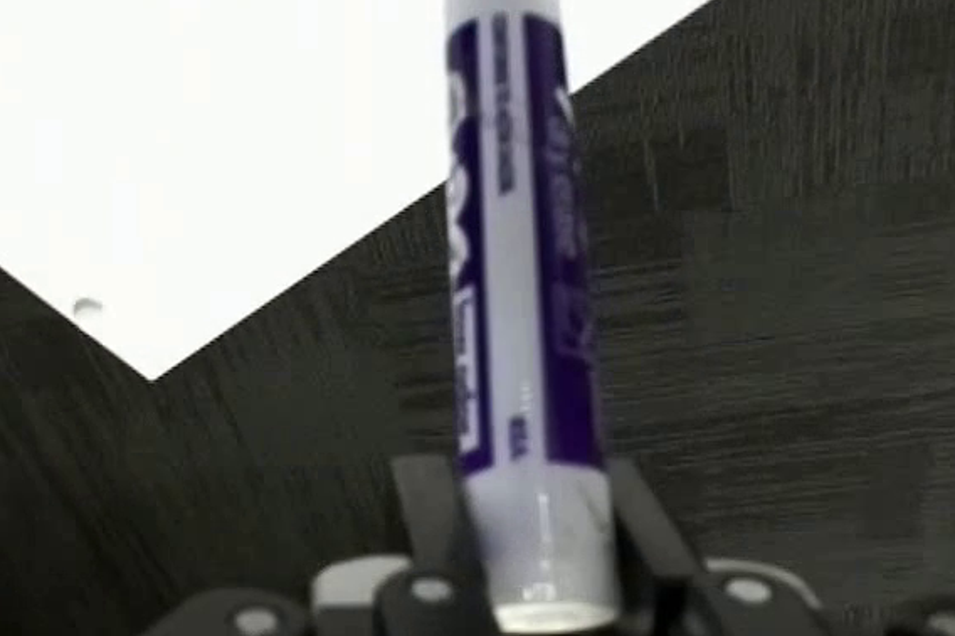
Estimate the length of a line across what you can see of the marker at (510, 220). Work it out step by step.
Physical size: about 1.8 cm
Opposite edges: (448, 226), (581, 215)
Apparent size = sqrt((581 - 448)^2 + (226 - 215)^2) = 133 px
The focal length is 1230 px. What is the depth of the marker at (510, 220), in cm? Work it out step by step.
Depth = focal length * physical size / apparent size = 1230 * 1.8 / 133 = 16.6 cm
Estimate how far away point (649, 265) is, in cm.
117.5
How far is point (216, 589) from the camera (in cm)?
162.0
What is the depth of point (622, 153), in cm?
109.4
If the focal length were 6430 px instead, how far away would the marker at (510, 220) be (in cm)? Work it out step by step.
Depth = focal length * physical size / apparent size = 6430 * 1.8 / 133 = 87.0 cm
